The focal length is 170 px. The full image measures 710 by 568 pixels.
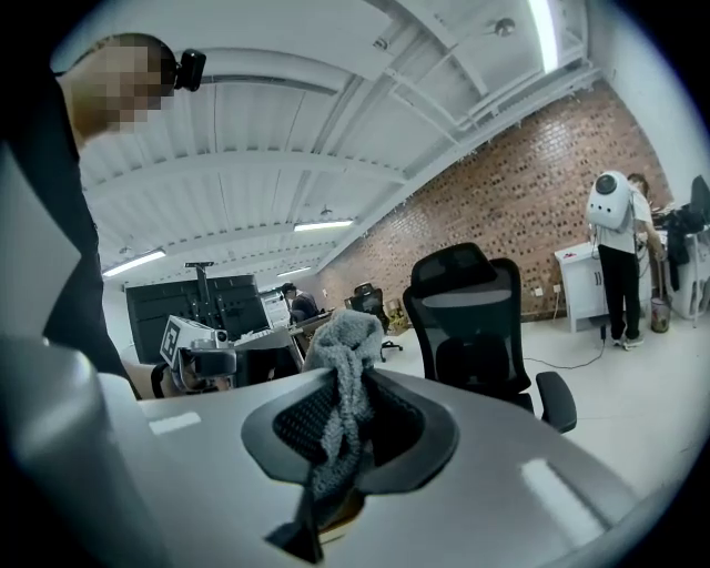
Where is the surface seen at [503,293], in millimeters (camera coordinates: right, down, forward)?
(557, 33, 519)

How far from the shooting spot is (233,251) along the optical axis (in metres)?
3.207

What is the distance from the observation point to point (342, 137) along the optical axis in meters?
1.583

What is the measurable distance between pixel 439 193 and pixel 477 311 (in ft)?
8.000

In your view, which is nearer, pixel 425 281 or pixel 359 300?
pixel 425 281

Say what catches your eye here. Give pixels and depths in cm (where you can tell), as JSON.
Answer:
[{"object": "grey knitted cloth", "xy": [345, 398]}, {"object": "chair", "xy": [476, 323], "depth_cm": 58.9}]

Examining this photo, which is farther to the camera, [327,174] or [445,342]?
[327,174]

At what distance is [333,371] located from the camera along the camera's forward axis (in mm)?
93

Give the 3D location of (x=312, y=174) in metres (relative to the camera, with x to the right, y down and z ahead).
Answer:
(-0.616, -1.522, 2.031)

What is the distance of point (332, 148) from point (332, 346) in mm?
2382

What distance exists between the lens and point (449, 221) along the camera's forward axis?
2.293 metres

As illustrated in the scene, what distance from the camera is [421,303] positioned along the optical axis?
764 mm

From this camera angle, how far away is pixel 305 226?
2.658 metres

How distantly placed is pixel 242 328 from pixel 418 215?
2986 millimetres

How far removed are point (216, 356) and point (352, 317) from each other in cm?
16.1

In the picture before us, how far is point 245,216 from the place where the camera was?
7.743 feet

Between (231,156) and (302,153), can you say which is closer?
(231,156)

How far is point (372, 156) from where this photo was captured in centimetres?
207.6
